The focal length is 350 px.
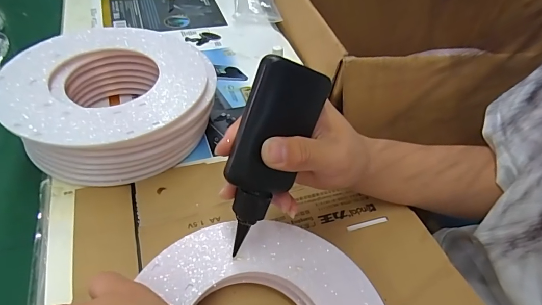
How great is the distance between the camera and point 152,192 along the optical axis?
0.343 metres

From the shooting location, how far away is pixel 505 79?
1.581 feet

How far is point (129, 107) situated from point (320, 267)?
8.65 inches

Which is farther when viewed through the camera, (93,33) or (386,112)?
(386,112)

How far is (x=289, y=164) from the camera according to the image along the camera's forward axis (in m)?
0.235

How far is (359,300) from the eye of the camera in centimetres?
25.1

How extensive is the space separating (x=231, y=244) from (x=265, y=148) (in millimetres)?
94

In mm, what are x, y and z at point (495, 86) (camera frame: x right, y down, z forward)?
(308, -89, 483)

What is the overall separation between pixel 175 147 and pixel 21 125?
4.94 inches

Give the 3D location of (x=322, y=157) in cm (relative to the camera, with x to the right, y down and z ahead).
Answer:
(3.6, 0.4, 24.0)

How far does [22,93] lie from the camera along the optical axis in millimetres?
322

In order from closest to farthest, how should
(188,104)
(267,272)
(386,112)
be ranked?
(267,272) < (188,104) < (386,112)

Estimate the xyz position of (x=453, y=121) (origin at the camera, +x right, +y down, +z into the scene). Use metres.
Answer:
(0.259, -0.043, 0.497)

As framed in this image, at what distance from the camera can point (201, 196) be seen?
1.135 ft

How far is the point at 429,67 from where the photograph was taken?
462 millimetres

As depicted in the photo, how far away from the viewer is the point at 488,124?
16.14 inches

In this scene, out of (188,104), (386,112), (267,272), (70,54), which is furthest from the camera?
(386,112)

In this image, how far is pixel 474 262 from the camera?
389 mm

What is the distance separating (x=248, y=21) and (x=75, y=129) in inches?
15.58

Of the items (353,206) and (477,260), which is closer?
(353,206)

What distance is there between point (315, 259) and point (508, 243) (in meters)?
0.176

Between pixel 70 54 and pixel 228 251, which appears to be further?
pixel 70 54

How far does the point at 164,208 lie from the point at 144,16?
418 mm
